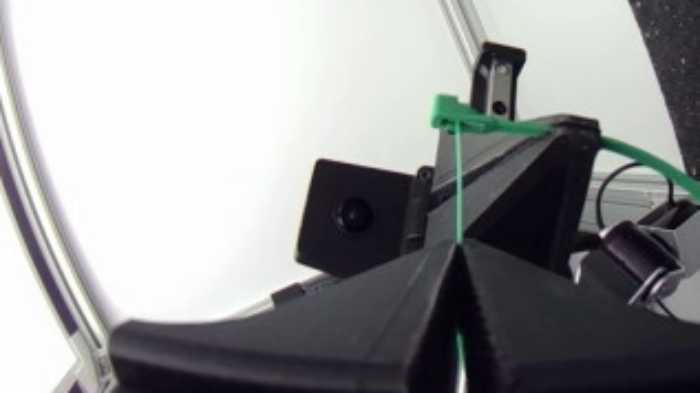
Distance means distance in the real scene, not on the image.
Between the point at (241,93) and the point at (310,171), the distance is 16.1 cm.
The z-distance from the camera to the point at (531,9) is 60.9 cm.
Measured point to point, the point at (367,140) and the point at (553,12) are 35.1 cm apart.
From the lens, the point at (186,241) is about 76.1 cm away.
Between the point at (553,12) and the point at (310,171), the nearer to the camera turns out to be the point at (553,12).
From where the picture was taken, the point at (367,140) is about 79.3 cm away.
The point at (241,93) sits 75.1 cm from the camera.
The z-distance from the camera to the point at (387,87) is 78.9 cm.
